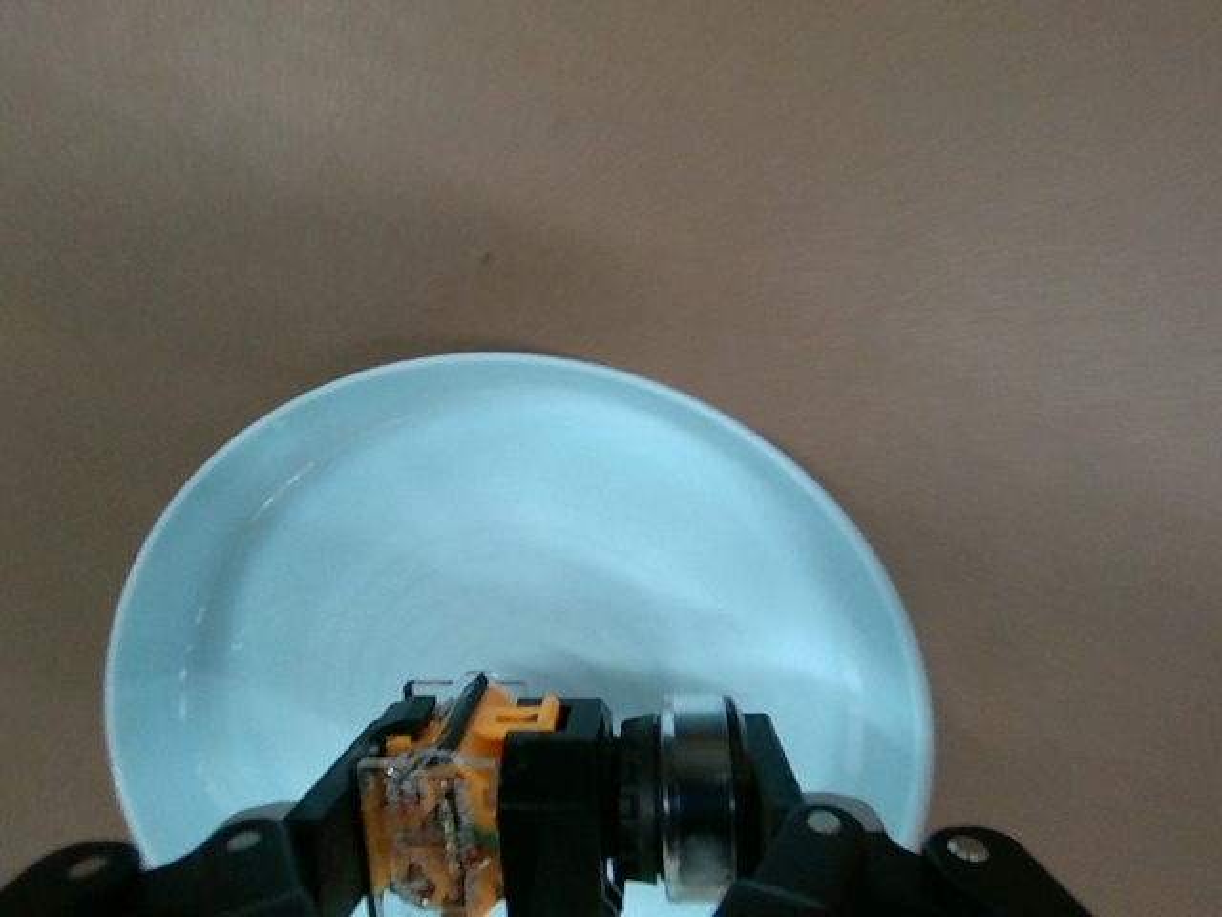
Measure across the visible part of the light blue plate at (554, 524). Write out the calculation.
Actual size: about 16.6 cm
Edges: (119, 613), (894, 593)
Apparent size = sqrt((894 - 119)^2 + (613 - 593)^2) = 775 px
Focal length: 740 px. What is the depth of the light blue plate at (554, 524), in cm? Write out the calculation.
Distance = focal length * actual size / apparent size = 740 * 16.6 / 775 = 15.9 cm
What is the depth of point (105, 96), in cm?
15.3
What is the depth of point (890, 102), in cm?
14.5
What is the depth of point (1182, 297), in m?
0.15
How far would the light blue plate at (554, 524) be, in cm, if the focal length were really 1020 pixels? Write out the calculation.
Distance = focal length * actual size / apparent size = 1020 * 16.6 / 775 = 21.8 cm
